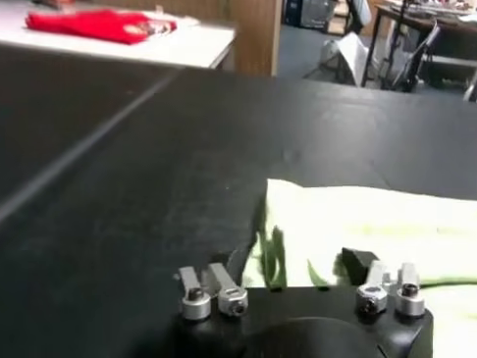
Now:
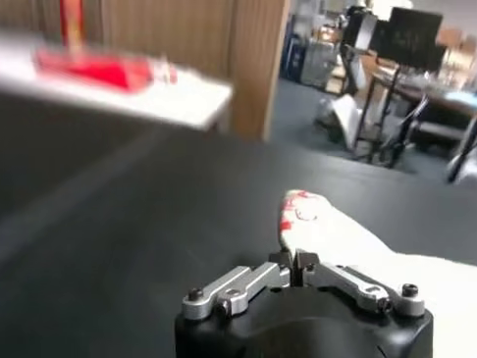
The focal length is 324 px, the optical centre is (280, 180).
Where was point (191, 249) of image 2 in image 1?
[217, 178]
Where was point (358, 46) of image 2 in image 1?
out of view
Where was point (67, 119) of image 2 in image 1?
[71, 73]
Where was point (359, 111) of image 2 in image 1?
[366, 49]
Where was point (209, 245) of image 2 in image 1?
[234, 173]
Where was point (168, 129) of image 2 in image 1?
[174, 74]
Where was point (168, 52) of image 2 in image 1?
[163, 4]
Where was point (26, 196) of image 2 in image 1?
[47, 144]
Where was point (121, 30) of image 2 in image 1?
out of view
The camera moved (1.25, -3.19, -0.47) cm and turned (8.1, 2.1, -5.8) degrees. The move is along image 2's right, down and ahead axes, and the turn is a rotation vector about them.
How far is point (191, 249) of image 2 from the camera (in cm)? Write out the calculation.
Match in image 1: (217, 178)
Lens distortion: small
Corrected for the turn = (217, 178) rotated by (-8.1, -2.1, 5.8) degrees = (202, 217)
Parallax in y = 217 - 249 = -32 px
Pixels from centre = 217 - 180 = 37 px
Depth = (focal length * move down - pixels from centre * move ahead) / parallax = (324 * (-3.19) - 37 * (-0.47)) / (-32) = (-1033.56 - (-17.39)) / (-32) = -1016.17 / (-32) = 31.8 cm
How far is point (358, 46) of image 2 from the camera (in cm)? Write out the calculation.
Match in image 1: out of view, so can't triangulate
Depth ~ 284.0 cm
